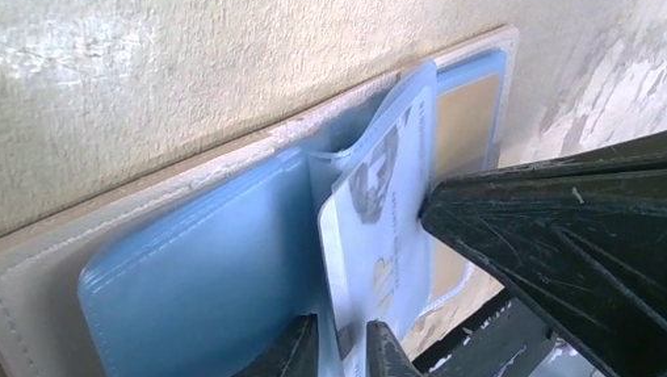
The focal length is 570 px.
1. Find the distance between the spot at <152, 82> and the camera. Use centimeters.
9.7 cm
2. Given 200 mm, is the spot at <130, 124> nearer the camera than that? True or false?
true
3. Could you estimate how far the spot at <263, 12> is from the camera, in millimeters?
107 mm
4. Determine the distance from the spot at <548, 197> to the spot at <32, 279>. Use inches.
4.6 in
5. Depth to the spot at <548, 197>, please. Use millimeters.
144 mm
